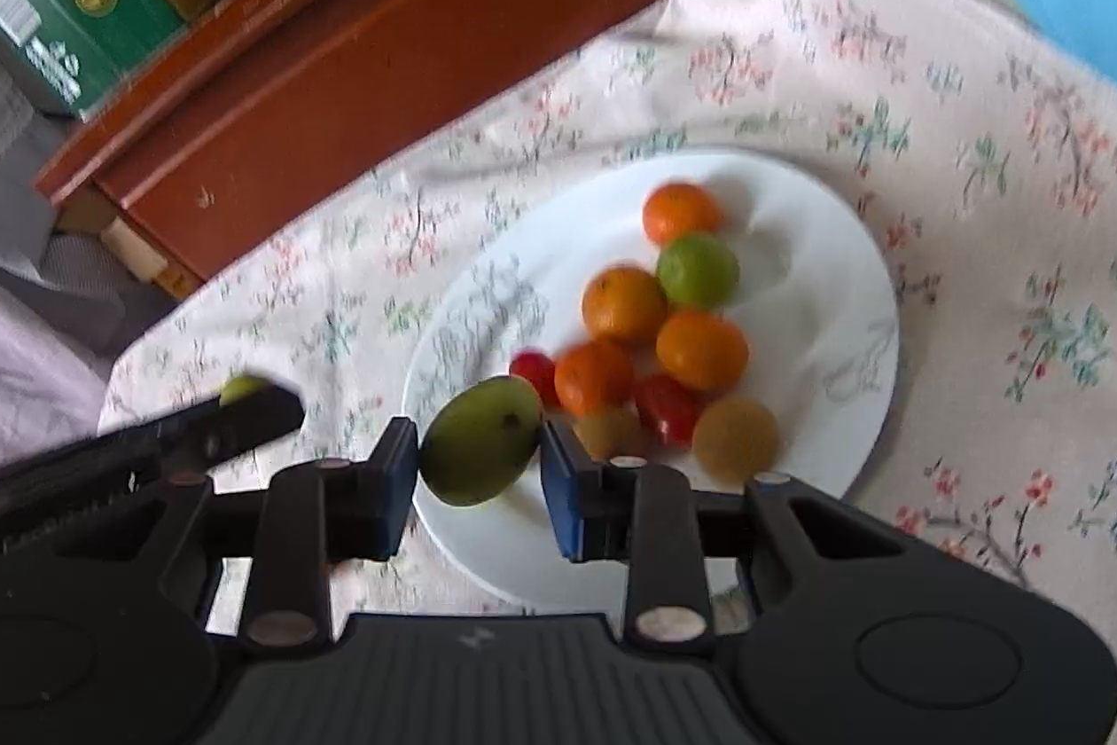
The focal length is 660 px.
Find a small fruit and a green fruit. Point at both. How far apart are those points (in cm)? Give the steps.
Small fruit: at (703, 353), depth ~ 20.9 cm
Green fruit: at (481, 441), depth ~ 13.9 cm
Offset across the image ~ 7.5 cm
Depth offset = 20.9 - 13.9 = 7.0 cm
Total distance = sqrt(offset across the image**2 + depth offset**2) = sqrt(7.5**2 + 7.0**2) = 10.3 cm
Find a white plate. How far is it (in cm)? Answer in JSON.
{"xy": [816, 309], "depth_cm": 21.6}
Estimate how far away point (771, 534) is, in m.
0.071
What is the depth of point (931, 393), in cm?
17.9
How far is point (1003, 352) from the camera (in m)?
0.168
